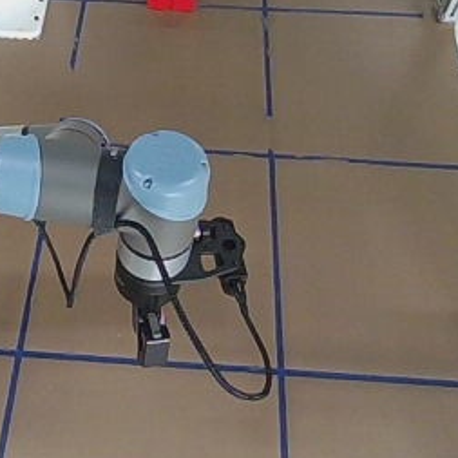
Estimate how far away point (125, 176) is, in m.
0.580
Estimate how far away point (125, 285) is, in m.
0.696
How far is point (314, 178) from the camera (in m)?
1.213
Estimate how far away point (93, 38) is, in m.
1.409
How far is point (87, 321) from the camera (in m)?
1.053
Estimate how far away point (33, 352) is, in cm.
102.7
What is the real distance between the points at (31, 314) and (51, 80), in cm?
49.7
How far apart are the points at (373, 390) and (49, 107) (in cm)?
75.7
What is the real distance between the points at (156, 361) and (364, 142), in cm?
70.6
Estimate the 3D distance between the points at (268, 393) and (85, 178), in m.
0.567
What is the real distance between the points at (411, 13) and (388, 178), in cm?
45.5
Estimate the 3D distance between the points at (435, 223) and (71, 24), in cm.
82.4
